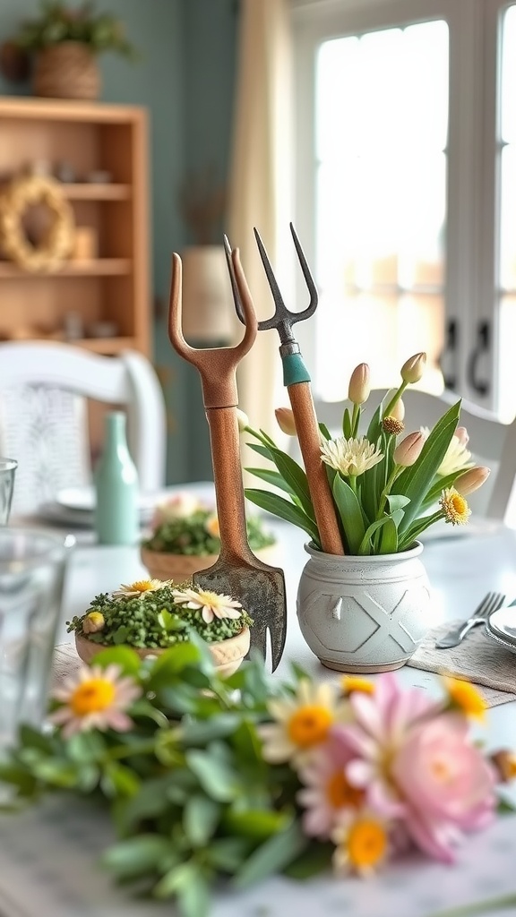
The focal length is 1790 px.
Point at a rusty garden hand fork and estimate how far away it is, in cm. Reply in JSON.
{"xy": [227, 475], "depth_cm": 162.9}
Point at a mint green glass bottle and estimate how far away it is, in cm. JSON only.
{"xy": [116, 487], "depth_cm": 218.3}
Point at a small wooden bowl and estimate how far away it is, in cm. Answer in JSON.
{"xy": [219, 651], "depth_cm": 149.0}
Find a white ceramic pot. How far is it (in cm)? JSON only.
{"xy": [364, 609], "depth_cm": 158.4}
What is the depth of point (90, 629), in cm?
150.8
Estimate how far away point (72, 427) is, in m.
2.806
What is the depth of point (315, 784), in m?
1.198
